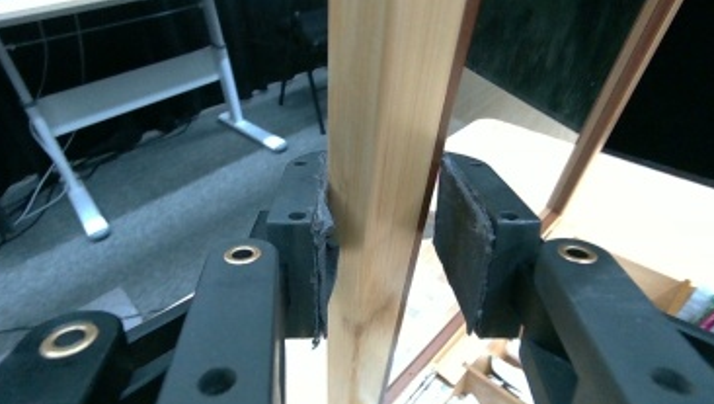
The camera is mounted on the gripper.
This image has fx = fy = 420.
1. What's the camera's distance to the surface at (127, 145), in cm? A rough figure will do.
It's roughly 195 cm from the lens.
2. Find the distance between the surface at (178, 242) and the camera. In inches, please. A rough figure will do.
It's about 56 in away.
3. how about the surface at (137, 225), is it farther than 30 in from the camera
yes
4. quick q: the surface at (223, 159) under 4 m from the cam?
yes
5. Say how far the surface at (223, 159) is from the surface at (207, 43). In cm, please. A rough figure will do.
I'd say 59 cm.
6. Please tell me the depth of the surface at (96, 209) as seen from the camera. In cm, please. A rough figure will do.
That's 154 cm.
